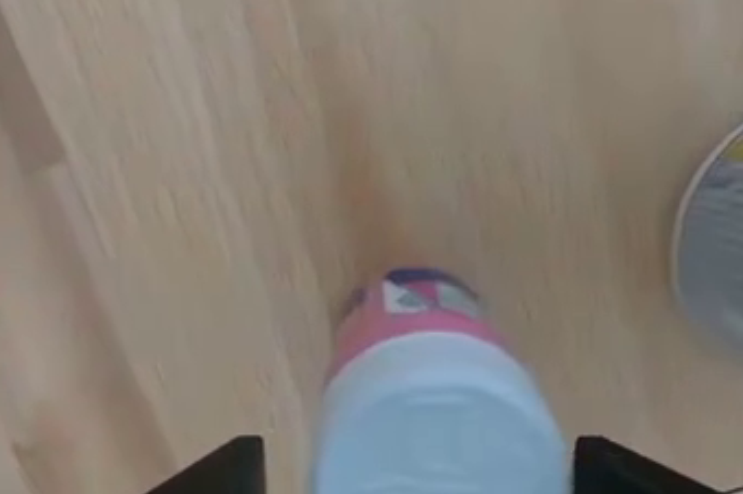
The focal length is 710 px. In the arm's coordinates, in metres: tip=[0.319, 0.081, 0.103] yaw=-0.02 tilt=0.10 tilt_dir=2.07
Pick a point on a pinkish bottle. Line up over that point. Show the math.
Pinkish bottle: pixel (442, 468)
Spot straight below the gripper: (430, 463)
Error right in the image ≈ 0.001 m
Error up in the image ≈ 0.003 m
Image right, in the arm's axes = (cos(yaw), sin(yaw)) = (cos(-0.02), sin(-0.02)) = (1.000, -0.020)
Image up, in the arm's axes = (-sin(yaw), cos(yaw)) = (0.020, 1.000)
Move = error right × image right + error up × image up = 0.001 × (1.000, -0.020) + 0.003 × (0.020, 1.000) = (0.001, 0.003) m
New position = tip + move = (0.319, 0.081) + (0.001, 0.003) = (0.320, 0.084) m
Distance to move = √(0.001² + 0.003²) = 0.003 m
Lined up before the move (within 0.02 m)? 0.003 < 0.02, so yes
